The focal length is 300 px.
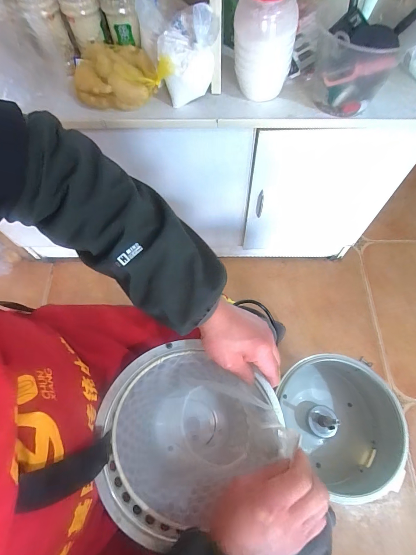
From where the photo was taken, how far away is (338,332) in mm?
1034

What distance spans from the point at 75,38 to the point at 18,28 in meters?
0.101

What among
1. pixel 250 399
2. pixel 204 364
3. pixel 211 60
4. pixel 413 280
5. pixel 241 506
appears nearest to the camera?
pixel 241 506

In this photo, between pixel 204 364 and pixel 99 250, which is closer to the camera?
pixel 99 250

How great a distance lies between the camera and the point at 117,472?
357mm

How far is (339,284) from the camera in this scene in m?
1.095

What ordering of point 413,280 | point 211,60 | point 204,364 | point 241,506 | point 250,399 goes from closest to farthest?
point 241,506, point 250,399, point 204,364, point 211,60, point 413,280

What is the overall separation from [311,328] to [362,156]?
0.602 m

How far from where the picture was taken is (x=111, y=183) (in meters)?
0.303

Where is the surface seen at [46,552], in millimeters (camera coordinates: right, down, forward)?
(-141, 241, 263)

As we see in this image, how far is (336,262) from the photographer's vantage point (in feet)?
3.711

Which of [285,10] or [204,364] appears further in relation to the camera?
[285,10]

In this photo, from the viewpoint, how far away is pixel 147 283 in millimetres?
328

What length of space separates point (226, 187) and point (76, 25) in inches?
17.10

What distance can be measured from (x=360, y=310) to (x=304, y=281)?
0.721 feet

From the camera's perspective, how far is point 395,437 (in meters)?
0.613

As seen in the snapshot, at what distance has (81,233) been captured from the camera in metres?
0.311

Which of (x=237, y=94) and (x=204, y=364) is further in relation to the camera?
(x=237, y=94)

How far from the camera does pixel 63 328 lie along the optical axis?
0.410 meters

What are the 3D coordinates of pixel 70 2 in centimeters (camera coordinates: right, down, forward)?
(-24.4, -49.0, 54.4)

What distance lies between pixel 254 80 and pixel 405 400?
1019 mm

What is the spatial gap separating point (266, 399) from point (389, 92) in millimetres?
650

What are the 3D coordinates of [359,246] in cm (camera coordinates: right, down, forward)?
(61.3, -12.3, 117.8)
